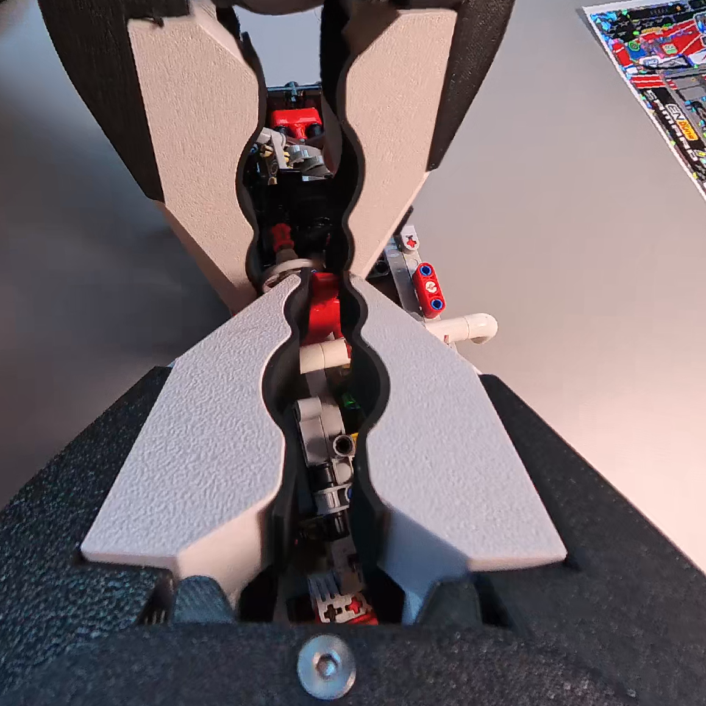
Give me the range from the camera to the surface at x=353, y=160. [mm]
128 millimeters
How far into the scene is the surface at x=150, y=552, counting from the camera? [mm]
64 millimeters
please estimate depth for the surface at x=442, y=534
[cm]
6.9 centimeters
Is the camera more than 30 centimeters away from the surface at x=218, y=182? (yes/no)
No
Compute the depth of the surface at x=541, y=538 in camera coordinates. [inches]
2.7 inches
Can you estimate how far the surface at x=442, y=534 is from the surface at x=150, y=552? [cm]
3.9 centimeters
